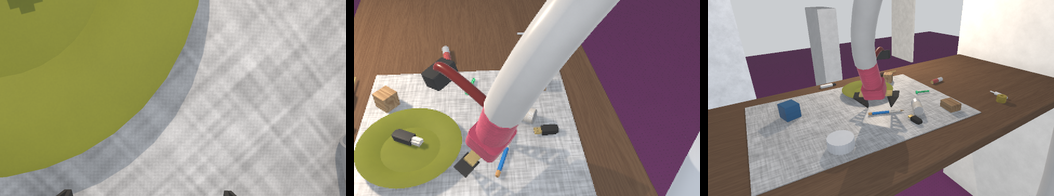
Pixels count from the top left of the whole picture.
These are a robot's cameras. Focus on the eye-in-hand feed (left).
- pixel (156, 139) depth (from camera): 122 millimeters
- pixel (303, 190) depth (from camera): 135 millimeters
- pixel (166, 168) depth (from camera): 125 millimeters
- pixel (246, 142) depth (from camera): 127 millimeters
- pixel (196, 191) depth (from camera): 129 millimeters
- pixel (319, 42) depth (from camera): 124 millimeters
